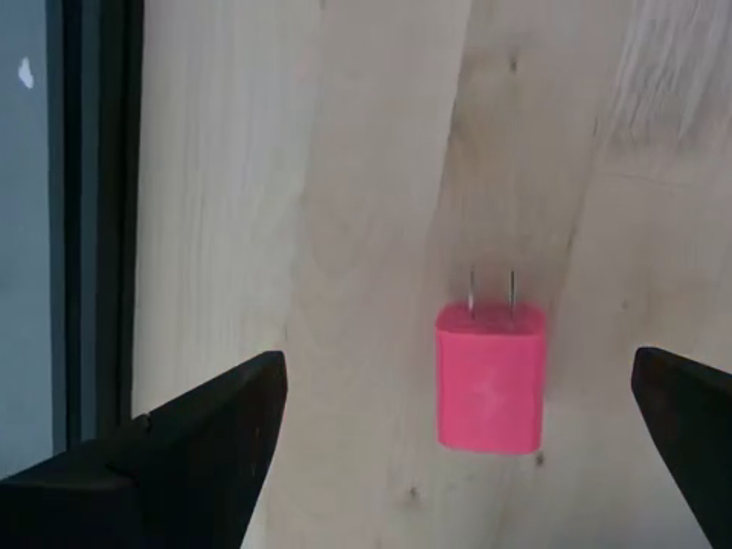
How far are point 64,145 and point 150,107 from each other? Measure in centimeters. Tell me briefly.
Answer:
Taking depth into account, point 64,145 and point 150,107 are 3.3 centimeters apart.
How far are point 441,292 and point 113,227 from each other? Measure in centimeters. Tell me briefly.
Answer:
Taking depth into account, point 441,292 and point 113,227 are 12.1 centimeters apart.
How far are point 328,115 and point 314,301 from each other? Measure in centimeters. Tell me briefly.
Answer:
Taking depth into account, point 328,115 and point 314,301 are 6.4 centimeters apart.
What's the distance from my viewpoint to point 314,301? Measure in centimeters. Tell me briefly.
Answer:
The depth of point 314,301 is 18.1 centimeters.
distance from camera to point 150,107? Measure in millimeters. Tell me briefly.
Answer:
Seen from the camera, point 150,107 lies at a depth of 178 millimeters.
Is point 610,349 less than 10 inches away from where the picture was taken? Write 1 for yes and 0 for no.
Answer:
1
